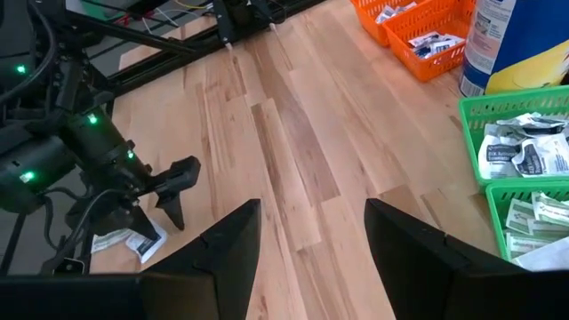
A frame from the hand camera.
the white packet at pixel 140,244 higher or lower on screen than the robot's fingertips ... Lower
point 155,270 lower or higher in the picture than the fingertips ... Lower
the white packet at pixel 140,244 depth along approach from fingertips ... 266 mm
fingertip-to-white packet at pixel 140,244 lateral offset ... 238 mm to the left
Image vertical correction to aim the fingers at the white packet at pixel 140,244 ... Down
